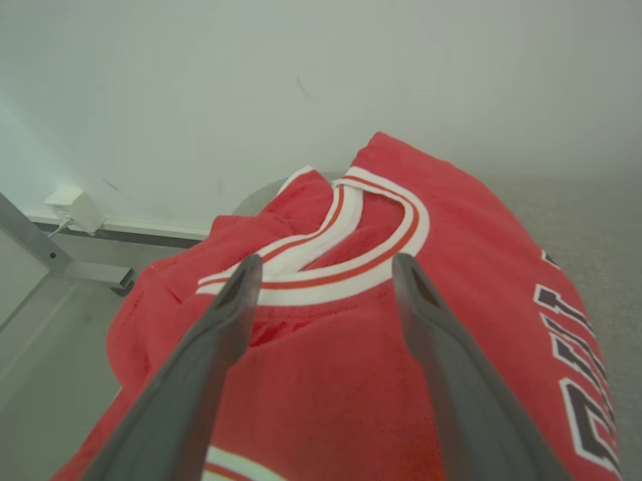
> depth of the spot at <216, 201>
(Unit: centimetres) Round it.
58
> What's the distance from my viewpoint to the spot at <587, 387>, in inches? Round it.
4
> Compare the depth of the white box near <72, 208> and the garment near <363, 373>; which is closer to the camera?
garment
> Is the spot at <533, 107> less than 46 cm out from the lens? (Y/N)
Y
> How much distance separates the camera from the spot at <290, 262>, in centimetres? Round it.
15
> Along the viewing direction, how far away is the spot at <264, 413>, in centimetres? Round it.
11
